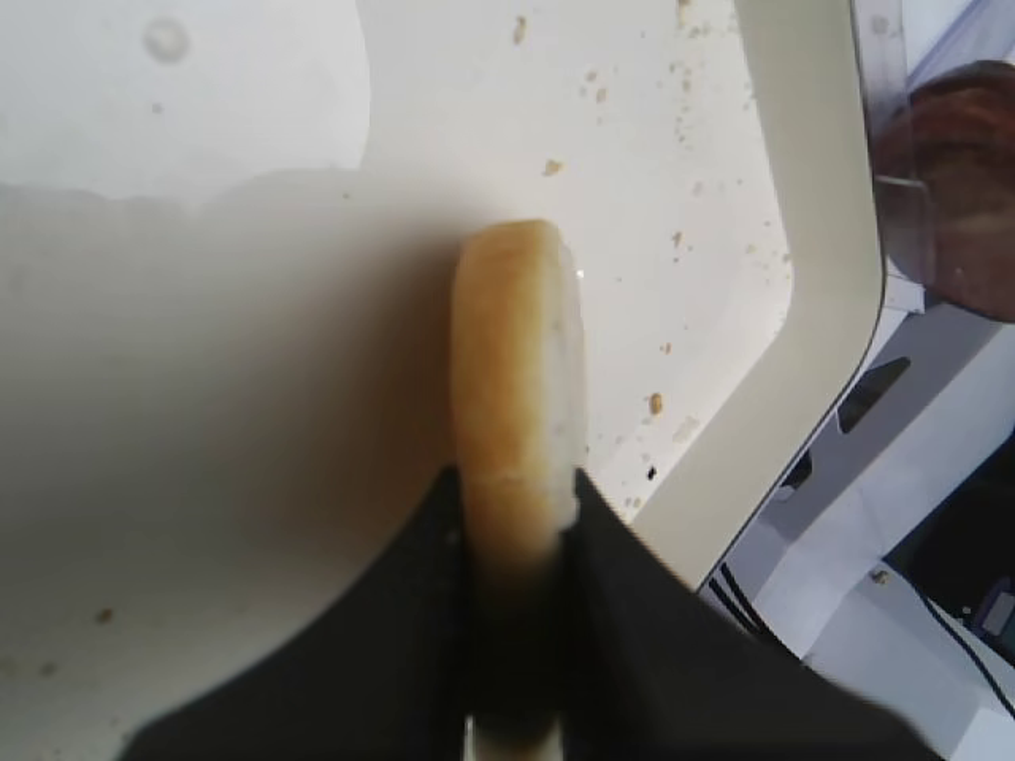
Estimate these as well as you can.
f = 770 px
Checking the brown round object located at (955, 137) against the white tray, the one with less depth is the white tray.
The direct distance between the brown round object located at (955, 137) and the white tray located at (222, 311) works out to 190 millimetres.
